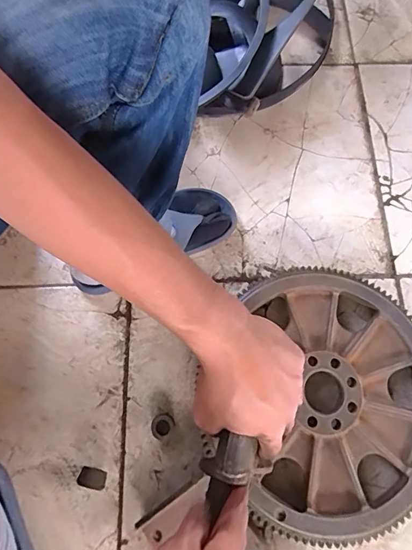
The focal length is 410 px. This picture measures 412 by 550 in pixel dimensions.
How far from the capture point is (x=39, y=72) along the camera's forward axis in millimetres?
236

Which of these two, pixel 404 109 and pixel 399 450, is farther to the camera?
pixel 404 109

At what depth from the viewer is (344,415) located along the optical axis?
551 mm

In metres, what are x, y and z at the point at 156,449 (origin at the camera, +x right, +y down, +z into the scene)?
(-0.064, 0.222, 0.589)

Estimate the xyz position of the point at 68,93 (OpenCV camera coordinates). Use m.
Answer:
(-0.087, -0.116, 0.248)

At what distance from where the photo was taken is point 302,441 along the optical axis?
0.552m

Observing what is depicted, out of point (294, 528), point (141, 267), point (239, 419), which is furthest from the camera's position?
point (294, 528)

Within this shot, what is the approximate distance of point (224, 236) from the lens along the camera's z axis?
0.630m

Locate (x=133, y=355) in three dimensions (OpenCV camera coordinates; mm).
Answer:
(-102, 108, 615)

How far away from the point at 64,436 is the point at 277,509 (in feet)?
0.940

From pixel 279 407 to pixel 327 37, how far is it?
679 mm

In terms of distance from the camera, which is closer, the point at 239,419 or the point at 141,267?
the point at 141,267

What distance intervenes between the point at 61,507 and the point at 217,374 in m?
0.381

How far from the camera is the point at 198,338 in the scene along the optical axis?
11.93 inches

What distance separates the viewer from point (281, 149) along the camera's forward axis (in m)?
0.683

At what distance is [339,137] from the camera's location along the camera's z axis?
0.684 metres

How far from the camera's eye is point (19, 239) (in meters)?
0.649

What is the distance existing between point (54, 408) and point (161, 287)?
0.399 m

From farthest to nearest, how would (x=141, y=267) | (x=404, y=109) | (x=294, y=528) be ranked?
1. (x=404, y=109)
2. (x=294, y=528)
3. (x=141, y=267)

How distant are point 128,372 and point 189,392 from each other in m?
0.090

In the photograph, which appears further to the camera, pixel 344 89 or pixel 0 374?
pixel 344 89

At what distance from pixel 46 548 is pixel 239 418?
0.386 metres

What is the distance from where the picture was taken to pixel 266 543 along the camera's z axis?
22.36 inches
